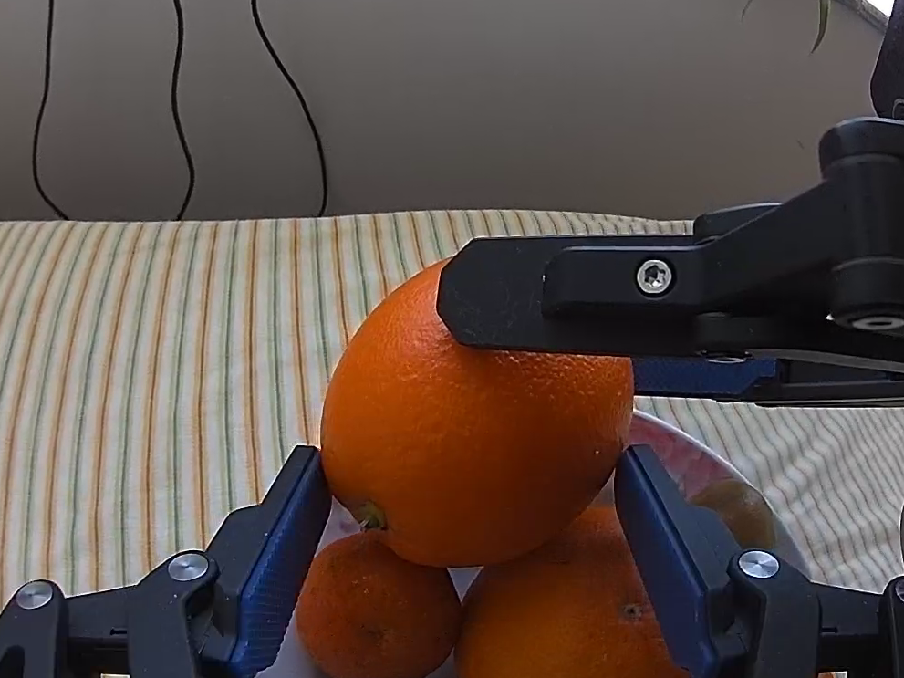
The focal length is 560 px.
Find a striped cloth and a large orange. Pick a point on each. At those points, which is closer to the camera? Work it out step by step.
Striped cloth: pixel (121, 425), depth ≈ 16.5 cm
Large orange: pixel (472, 453), depth ≈ 9.5 cm
Depths: 9.5 < 16.5
Closer to the camera: large orange
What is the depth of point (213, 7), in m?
0.289
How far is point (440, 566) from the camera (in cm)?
10.7
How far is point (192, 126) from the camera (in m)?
0.343
